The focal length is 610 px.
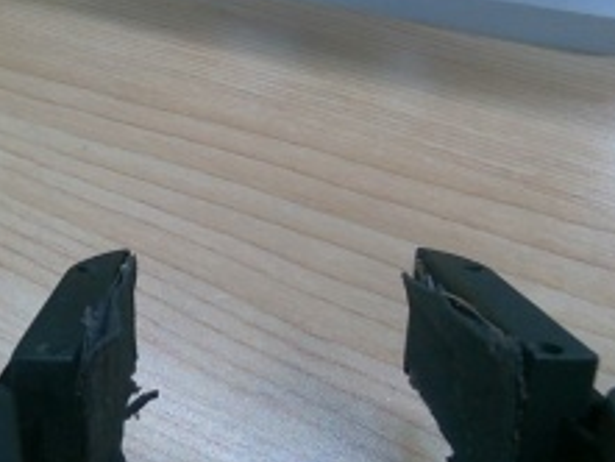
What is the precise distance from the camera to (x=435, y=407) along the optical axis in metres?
0.090

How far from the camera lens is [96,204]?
0.557 ft

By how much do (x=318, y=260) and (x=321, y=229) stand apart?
0.010 meters

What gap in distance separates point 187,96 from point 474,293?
144 millimetres

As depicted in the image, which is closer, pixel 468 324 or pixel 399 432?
pixel 468 324

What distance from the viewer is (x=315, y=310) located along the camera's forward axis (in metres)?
0.143

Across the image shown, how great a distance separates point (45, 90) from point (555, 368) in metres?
0.196

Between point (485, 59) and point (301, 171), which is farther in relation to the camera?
point (485, 59)

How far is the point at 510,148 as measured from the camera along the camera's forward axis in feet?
0.579

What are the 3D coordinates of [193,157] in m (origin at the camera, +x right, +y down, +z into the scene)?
(-0.035, -0.022, 0.181)

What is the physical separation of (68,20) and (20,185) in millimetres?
97

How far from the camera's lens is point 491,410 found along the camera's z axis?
0.076 m

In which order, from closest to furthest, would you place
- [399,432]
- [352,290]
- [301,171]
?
[399,432], [352,290], [301,171]

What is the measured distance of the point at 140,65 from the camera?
0.216 meters

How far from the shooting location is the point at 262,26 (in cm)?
22.7

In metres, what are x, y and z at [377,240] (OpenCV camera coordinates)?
(0.017, 0.003, 0.157)

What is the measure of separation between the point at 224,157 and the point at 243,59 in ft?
0.164

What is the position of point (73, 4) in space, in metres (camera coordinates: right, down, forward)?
(-0.100, -0.097, 0.250)

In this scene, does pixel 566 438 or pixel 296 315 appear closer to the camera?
pixel 566 438

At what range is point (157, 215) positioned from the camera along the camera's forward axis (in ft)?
0.543

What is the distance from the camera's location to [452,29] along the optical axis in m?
0.217

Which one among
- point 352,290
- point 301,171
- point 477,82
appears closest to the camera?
point 352,290
